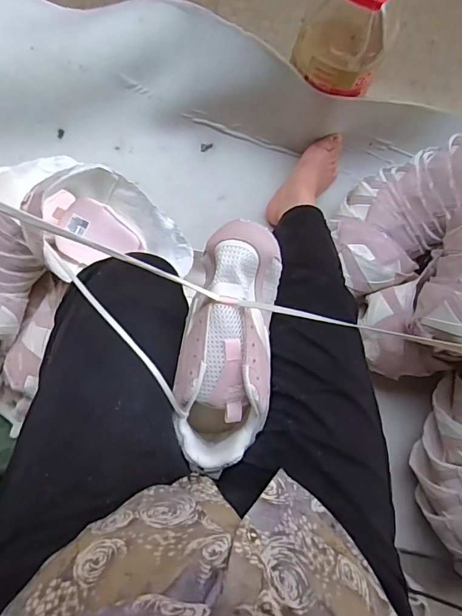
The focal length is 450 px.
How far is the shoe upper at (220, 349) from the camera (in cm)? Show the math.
Endpoints: (236, 221), (213, 478)
Physical span ~ 25.4 cm
Apparent span = sqrt((236 - 213)**2 + (478 - 221)**2) = 258 px
Distance = focal length * physical span / apparent span = 450 * 25.4 / 258 = 44.3 cm
